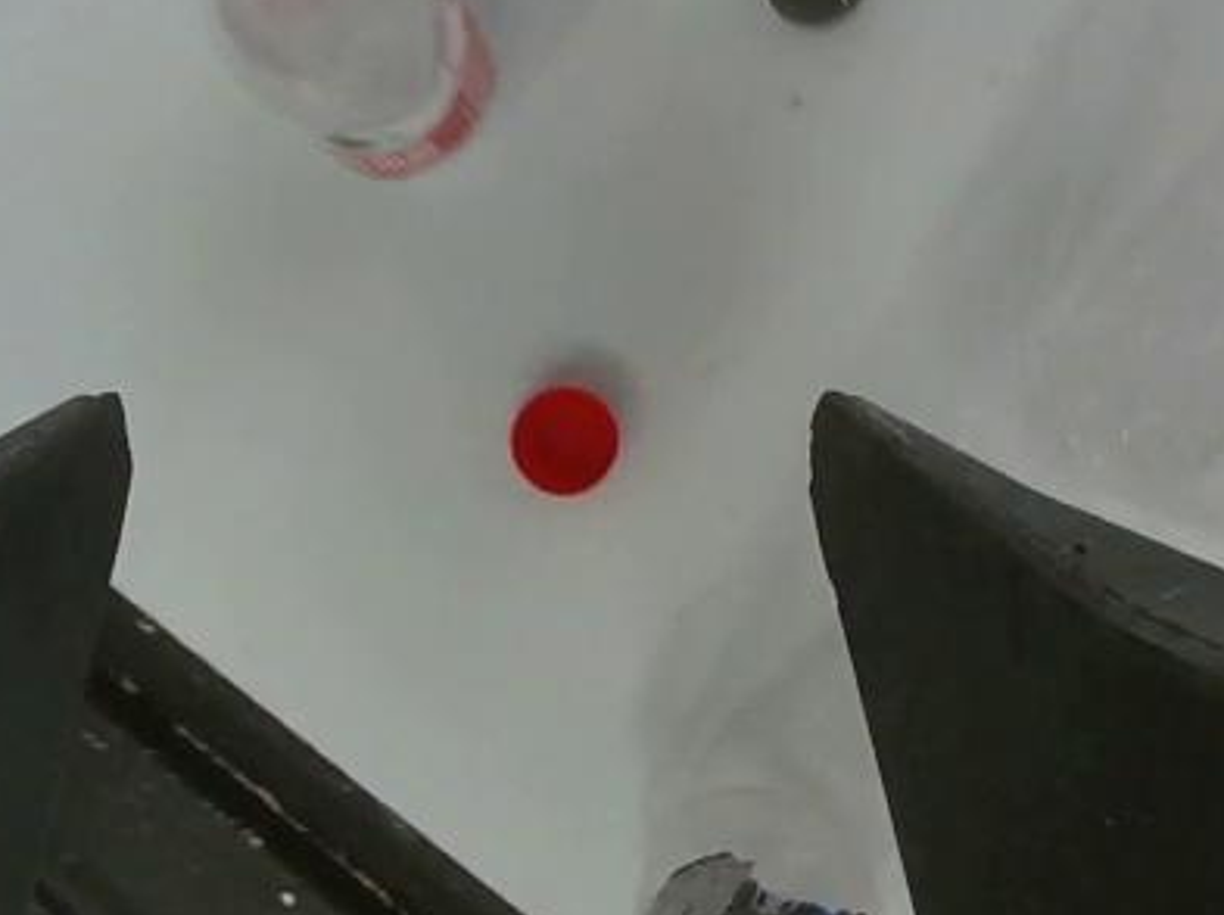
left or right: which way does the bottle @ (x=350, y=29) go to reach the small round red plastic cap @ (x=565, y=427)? right
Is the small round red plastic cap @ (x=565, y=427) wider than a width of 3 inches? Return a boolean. false
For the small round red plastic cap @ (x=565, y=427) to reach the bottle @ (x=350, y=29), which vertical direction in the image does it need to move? up
